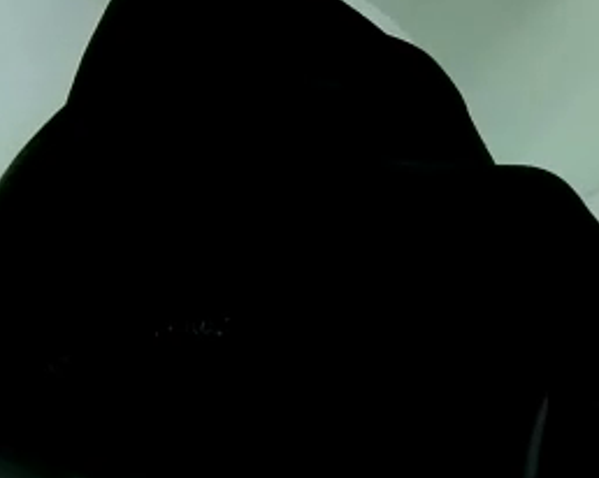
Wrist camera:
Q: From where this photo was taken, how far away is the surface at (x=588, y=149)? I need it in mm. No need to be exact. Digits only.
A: 583
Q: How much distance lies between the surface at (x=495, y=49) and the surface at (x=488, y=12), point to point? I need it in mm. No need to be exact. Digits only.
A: 68
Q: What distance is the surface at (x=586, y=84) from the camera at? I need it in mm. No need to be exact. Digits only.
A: 447
